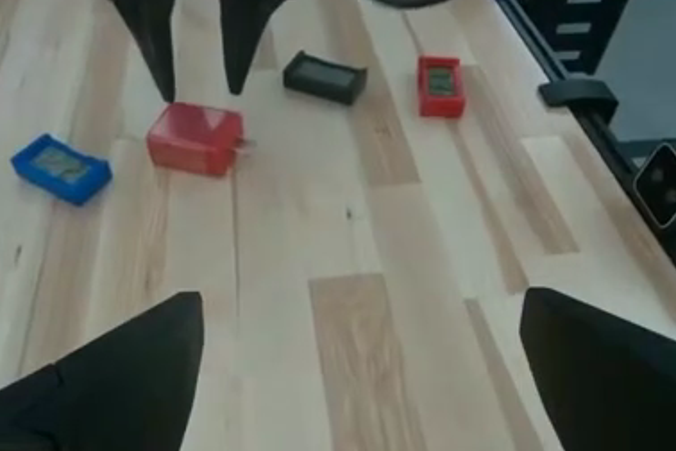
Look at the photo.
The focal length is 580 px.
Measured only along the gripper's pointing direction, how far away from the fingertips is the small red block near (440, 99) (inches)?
14.7
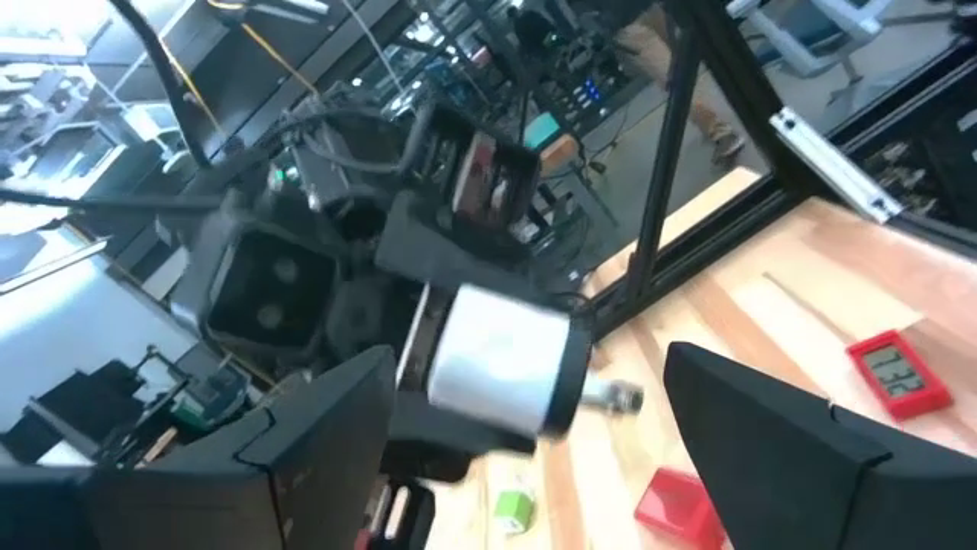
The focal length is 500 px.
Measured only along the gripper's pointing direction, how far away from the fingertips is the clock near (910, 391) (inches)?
7.1
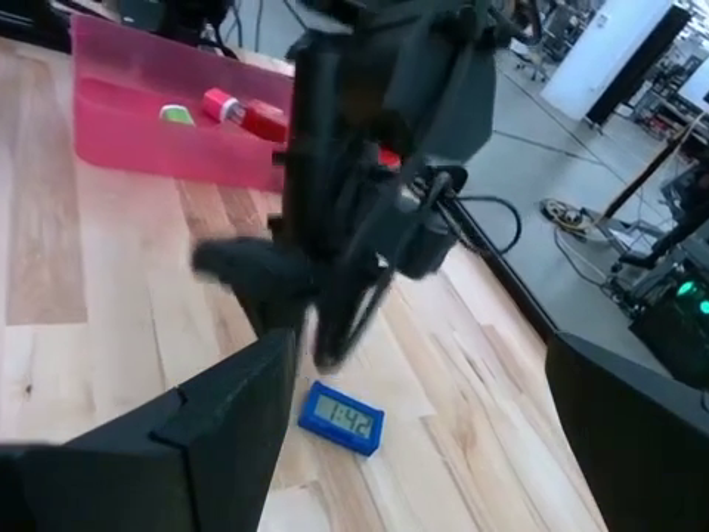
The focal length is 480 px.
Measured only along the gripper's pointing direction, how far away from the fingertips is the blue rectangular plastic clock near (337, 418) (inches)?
7.8
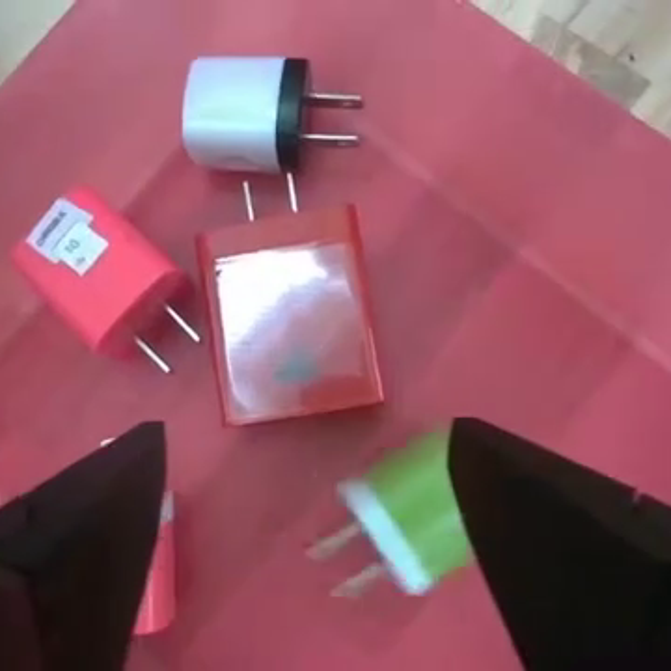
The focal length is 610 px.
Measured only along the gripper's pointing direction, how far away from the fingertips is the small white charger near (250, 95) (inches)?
3.7
